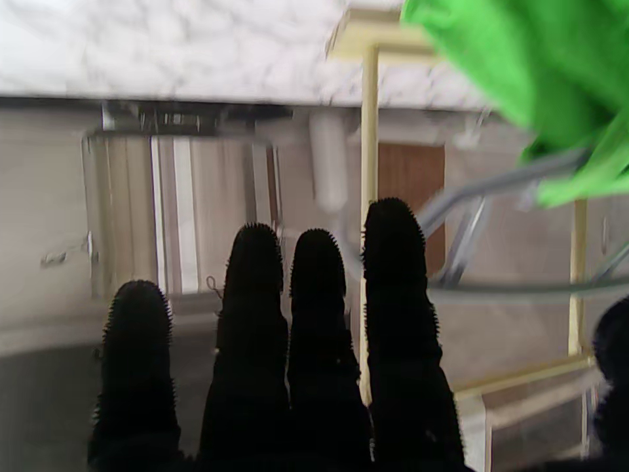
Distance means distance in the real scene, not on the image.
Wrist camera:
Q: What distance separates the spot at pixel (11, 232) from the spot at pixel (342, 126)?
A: Approximately 19.2 inches.
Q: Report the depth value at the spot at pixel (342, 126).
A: 23.7 inches.
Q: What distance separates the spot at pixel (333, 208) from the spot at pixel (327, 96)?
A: Looks like 6.8 inches.
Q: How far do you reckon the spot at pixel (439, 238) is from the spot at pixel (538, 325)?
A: Straight line: 12.6 inches.
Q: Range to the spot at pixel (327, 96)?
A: Somewhere near 21.2 inches.
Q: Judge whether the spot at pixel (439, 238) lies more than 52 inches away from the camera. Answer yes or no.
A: No.
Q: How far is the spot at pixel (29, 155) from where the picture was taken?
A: Looks like 18.8 inches.
